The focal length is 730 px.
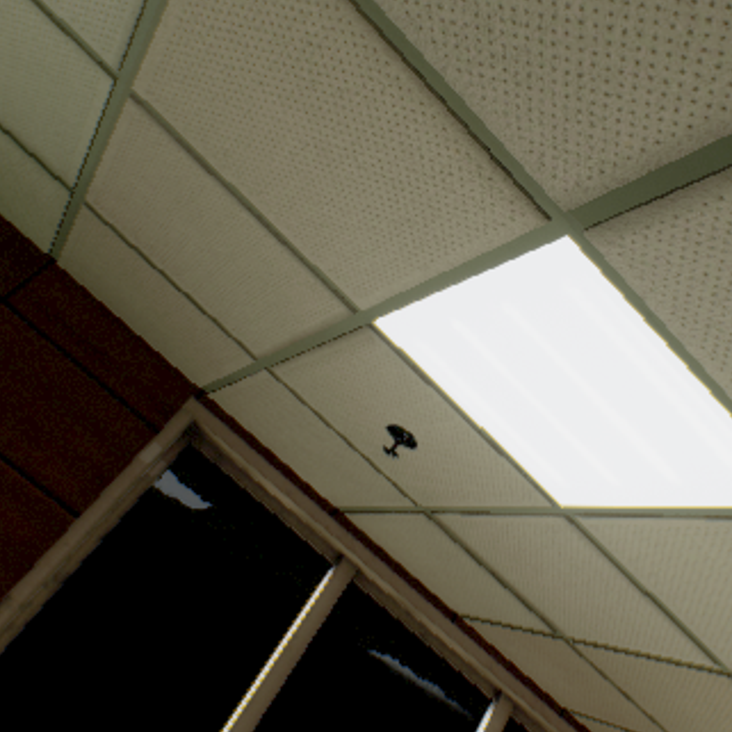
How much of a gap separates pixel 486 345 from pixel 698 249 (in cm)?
83

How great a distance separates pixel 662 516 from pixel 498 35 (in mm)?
1626

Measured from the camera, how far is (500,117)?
1375 mm

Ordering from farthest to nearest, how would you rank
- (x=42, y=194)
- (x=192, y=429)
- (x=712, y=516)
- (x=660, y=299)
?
(x=192, y=429)
(x=42, y=194)
(x=712, y=516)
(x=660, y=299)

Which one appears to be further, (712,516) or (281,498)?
(281,498)

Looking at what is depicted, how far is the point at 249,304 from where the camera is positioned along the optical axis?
9.44ft

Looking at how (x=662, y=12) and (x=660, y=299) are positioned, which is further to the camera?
(x=660, y=299)

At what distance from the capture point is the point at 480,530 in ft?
10.8

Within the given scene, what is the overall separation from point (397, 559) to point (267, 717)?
0.99m

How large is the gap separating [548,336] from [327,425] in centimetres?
171

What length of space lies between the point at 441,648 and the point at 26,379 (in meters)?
2.80

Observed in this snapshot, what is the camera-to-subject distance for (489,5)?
1.19 m

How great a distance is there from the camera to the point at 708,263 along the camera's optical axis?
1.34m

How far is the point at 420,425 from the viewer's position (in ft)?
9.19

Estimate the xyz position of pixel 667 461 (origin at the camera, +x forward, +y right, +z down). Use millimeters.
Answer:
(1984, 837, 264)

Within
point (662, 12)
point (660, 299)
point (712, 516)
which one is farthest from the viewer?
point (712, 516)

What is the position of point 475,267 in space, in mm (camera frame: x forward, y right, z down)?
(1847, 286, -253)

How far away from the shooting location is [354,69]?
153 centimetres

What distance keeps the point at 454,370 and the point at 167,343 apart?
201 cm

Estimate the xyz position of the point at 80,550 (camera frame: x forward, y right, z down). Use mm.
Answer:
(4031, -1330, 847)

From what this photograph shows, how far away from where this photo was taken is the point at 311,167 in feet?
6.29

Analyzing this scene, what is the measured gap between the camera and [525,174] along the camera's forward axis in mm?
1475

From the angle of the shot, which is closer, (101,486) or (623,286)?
(623,286)
